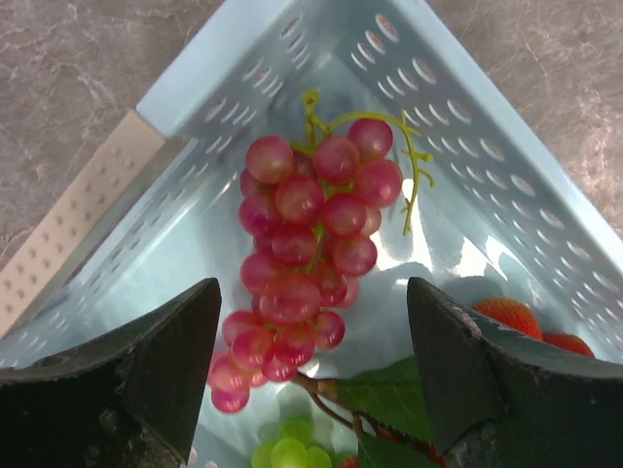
Question: Which is closer: pixel (313, 190), pixel (606, 179)?
Answer: pixel (313, 190)

Question: Q: distance between pixel (606, 179) and pixel (370, 407), in centimetres? Digits only.
Answer: 15.5

Question: What depth does the camera see pixel (302, 100) at, in centimetres? Digits only.
Answer: 16.5

Question: i need the depth for pixel (18, 289)
Use centimetres. Digits only.
Answer: 10.3

